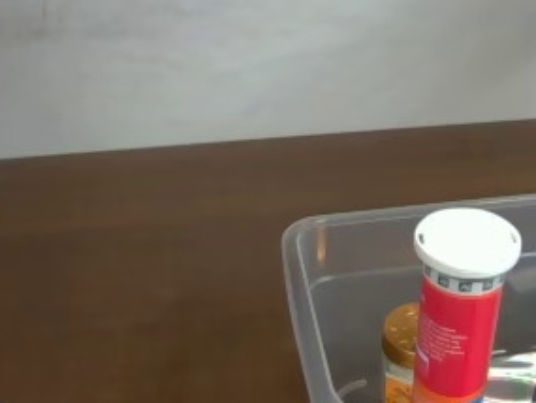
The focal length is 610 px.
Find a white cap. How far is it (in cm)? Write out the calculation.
Location: (467, 241)
Endpoints: (414, 242), (520, 242)
Span in pixels = 520 - 414 = 106 px
Actual span ≈ 3.4 cm
Depth = focal length * actual span / span in pixels = 610 * 3.4 / 106 = 19.6 cm
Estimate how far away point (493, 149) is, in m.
0.604
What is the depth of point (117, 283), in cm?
42.5
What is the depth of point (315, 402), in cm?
20.9
